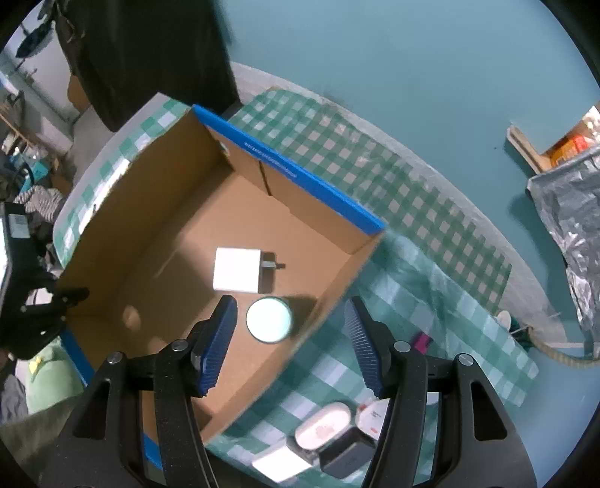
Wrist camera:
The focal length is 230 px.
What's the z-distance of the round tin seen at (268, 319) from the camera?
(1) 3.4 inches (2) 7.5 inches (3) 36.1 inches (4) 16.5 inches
2
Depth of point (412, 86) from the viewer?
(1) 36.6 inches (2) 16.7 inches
2
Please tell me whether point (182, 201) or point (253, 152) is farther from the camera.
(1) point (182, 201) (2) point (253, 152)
1
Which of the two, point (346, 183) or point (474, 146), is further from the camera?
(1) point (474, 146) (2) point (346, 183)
2
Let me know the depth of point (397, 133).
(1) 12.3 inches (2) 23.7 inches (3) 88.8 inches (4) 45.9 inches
2
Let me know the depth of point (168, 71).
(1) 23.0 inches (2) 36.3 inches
1
